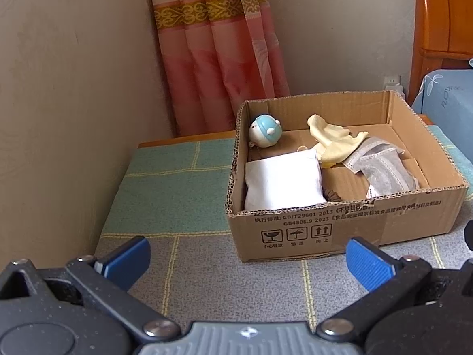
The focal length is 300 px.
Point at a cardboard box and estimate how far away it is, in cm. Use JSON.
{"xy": [316, 231], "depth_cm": 28.5}
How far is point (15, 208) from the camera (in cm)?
23.7
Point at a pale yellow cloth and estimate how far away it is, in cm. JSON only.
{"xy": [336, 143], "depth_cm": 40.9}
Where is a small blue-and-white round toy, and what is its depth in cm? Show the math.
Position in the image: (264, 132)
Endpoints: (257, 146), (273, 118)
Apparent span = sqrt((273 - 257)^2 + (146 - 118)^2) = 32 px
Physical span ≈ 4.8 cm
Distance = focal length * physical span / apparent span = 300 * 4.8 / 32 = 45.0 cm
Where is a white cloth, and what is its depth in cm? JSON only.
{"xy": [288, 179], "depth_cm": 36.7}
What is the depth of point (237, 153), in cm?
36.0
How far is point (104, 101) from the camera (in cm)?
45.4
